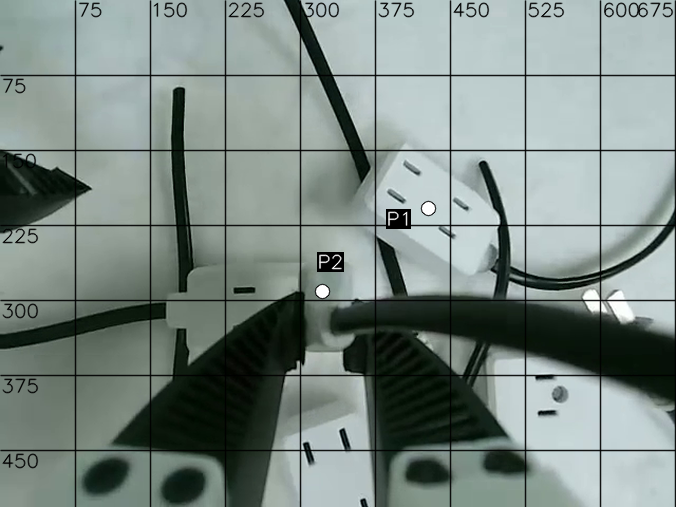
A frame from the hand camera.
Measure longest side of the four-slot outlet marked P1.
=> Maybe 6.2 centimetres.
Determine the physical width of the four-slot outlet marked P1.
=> About 3.3 centimetres, judging by the image.
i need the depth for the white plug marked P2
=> Close to 12.2 centimetres.
